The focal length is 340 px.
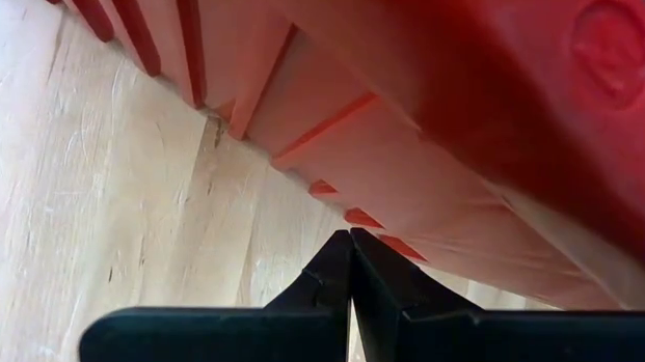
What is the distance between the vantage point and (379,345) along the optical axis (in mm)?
72

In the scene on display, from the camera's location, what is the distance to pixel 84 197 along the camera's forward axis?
0.187 meters

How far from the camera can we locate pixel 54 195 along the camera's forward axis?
18.3 cm

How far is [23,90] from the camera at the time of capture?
0.182 metres

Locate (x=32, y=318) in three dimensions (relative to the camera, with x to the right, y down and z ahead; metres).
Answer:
(-0.155, 0.074, 0.176)

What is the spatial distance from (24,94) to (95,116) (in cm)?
3.5

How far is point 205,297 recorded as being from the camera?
0.203 m

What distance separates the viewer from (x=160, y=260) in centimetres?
19.7

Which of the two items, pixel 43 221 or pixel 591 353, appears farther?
pixel 43 221

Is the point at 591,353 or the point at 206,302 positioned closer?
the point at 591,353

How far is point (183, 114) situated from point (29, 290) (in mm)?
126

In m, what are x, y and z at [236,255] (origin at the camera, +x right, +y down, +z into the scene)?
(-0.054, 0.047, 0.210)

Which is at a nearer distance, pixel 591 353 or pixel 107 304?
pixel 591 353

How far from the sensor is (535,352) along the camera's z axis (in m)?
0.035

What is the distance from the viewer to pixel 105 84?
0.639ft

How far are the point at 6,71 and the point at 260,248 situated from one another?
170 millimetres

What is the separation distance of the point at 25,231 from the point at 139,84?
3.99 inches

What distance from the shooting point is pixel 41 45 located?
0.612ft

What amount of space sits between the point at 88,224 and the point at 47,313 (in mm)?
51

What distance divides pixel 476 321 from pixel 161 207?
19.8cm

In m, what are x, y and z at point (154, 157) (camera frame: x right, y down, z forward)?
(-0.101, -0.014, 0.200)
